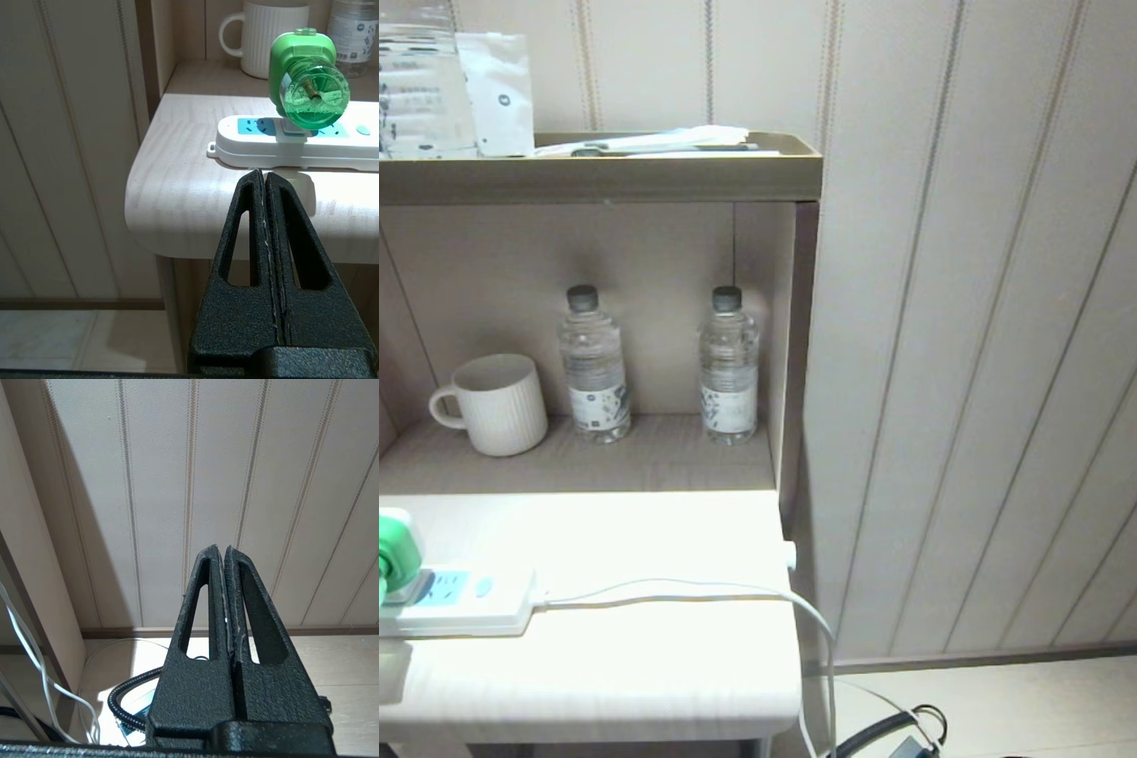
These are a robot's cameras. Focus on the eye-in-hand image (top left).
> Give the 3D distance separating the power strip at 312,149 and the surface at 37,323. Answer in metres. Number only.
0.978
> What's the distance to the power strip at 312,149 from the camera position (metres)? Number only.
0.281
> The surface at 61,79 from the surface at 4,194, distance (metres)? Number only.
0.320
